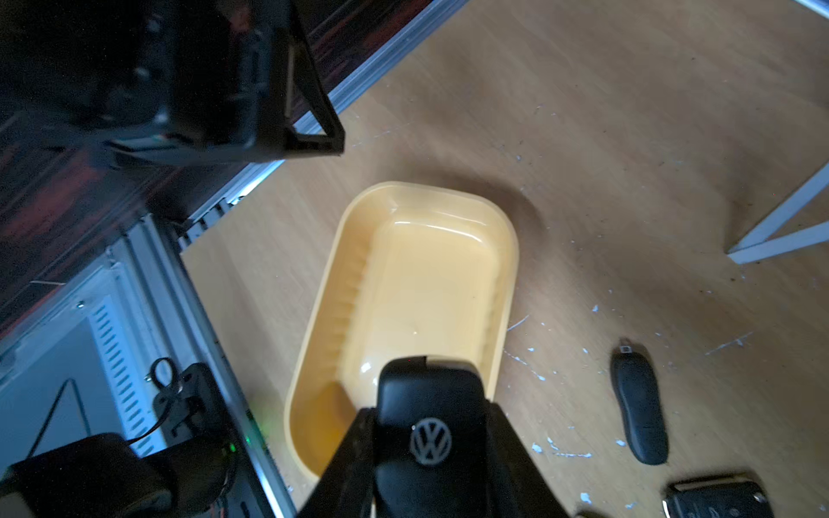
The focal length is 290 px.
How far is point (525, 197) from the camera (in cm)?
31.2
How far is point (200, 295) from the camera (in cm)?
36.5
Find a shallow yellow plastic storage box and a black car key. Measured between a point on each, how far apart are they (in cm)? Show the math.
Shallow yellow plastic storage box: pixel (419, 279), depth ≈ 31.5 cm
Black car key: pixel (631, 371), depth ≈ 24.5 cm
Difference in the image plane ≈ 19.2 cm
Depth difference = 31.5 - 24.5 = 7.0 cm
Straight-line distance = sqrt(difference in the image plane^2 + depth difference^2) = sqrt(19.2^2 + 7.0^2) = 20.4 cm
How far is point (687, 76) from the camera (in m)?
0.306
